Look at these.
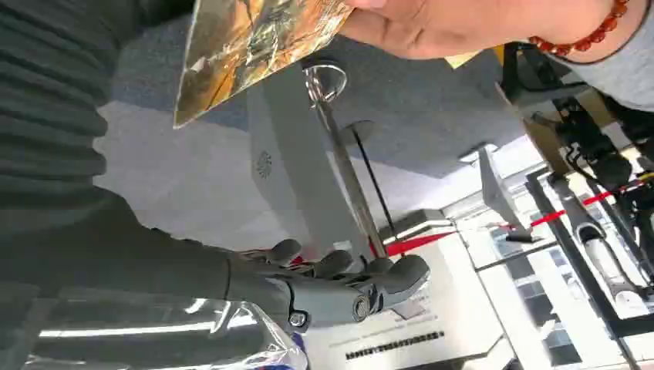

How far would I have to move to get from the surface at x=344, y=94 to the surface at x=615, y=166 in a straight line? Around 1.26 meters
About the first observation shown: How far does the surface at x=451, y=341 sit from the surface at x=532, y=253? Around 1.62 meters
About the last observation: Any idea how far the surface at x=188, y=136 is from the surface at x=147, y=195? Around 0.62 meters
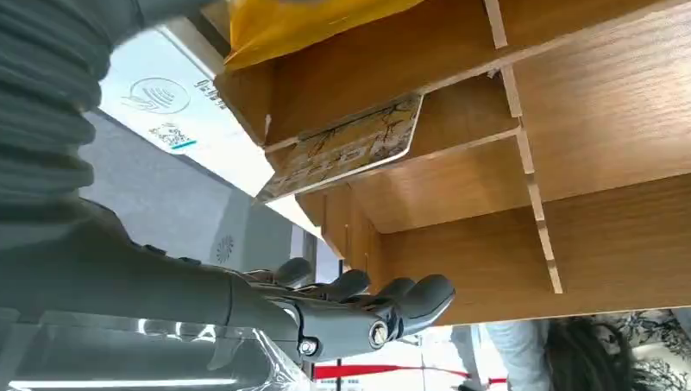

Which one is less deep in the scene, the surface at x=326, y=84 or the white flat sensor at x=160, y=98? The surface at x=326, y=84
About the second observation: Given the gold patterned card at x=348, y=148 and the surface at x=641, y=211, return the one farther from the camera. The surface at x=641, y=211
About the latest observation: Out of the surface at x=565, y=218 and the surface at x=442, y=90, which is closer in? The surface at x=442, y=90
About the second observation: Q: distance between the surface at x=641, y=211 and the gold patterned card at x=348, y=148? Around 0.16 meters
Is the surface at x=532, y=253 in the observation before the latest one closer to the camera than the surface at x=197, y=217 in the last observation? Nope
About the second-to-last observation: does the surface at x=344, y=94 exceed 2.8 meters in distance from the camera Nope
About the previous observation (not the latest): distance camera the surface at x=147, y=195 Around 2.01 meters
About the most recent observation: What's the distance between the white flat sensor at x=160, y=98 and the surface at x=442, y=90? Around 0.15 meters
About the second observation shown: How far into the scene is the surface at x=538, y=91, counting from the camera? Around 0.17 meters
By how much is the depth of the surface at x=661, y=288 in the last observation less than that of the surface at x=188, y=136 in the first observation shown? 1.48 meters
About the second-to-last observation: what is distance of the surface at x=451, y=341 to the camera Around 4.45 meters
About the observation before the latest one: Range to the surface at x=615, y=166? Around 1.38 meters
